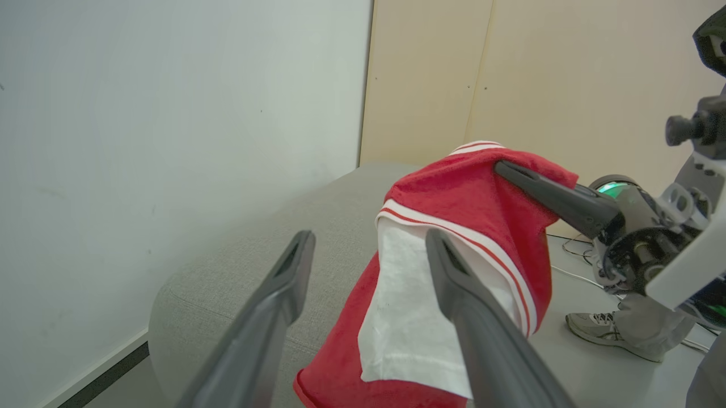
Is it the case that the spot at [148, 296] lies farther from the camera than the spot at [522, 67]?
no

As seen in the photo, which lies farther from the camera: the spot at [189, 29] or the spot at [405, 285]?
The spot at [189, 29] sits farther back.

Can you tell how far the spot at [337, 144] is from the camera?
Maybe 54.6 in.

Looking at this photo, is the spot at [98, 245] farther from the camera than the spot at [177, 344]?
yes

